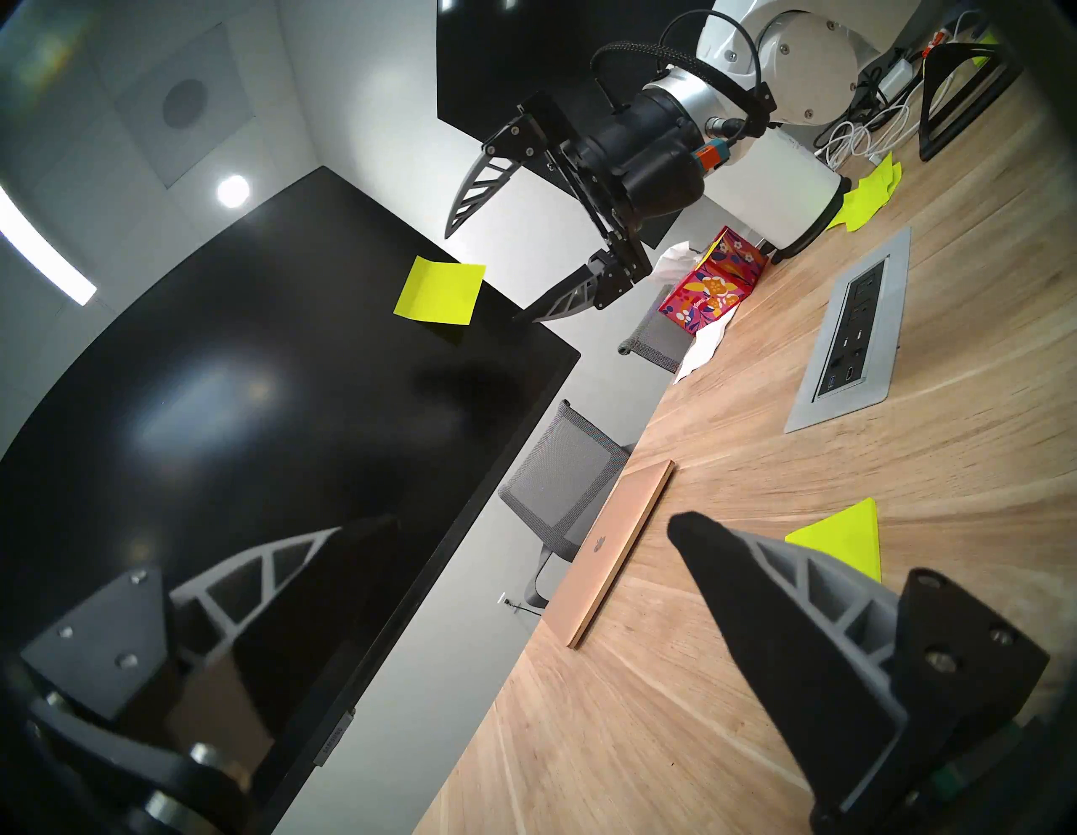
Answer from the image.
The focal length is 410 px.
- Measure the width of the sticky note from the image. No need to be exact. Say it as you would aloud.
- Eight centimetres.
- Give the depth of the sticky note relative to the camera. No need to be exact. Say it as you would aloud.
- Forty centimetres.
